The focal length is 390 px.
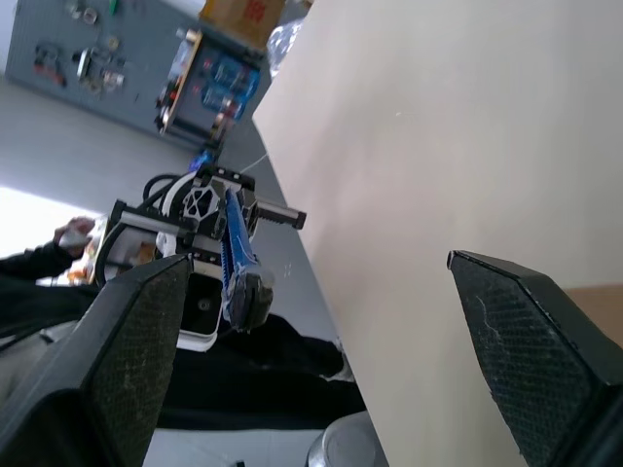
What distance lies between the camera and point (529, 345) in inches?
2.70

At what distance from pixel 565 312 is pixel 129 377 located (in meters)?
0.075

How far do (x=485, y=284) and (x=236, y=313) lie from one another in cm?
6.5

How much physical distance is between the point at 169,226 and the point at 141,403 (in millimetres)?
168

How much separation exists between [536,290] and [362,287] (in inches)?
9.12

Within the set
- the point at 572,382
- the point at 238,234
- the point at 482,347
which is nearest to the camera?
the point at 572,382

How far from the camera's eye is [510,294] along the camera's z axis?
74 millimetres

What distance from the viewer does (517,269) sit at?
3.07 inches

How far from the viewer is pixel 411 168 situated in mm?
288

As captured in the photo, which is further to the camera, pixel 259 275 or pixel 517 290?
pixel 259 275

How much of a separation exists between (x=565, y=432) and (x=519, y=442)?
0.047 feet

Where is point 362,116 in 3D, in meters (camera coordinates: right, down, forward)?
(0.055, -0.110, 0.366)

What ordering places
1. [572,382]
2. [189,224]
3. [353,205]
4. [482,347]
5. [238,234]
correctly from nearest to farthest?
[572,382] < [482,347] < [238,234] < [189,224] < [353,205]

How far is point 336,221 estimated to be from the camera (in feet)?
1.166

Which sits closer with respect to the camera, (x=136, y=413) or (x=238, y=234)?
(x=136, y=413)

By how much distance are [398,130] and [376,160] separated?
3.0 centimetres

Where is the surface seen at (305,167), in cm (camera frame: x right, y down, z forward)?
(0.1, -7.3, 43.9)

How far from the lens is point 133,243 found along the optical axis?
235mm

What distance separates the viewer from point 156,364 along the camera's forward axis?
2.98 inches

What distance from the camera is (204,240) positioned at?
0.228m

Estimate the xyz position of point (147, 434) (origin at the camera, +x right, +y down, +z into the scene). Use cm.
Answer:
(-3.0, 3.9, 7.2)

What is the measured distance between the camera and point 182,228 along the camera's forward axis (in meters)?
0.224

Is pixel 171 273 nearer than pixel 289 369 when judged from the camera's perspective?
Yes
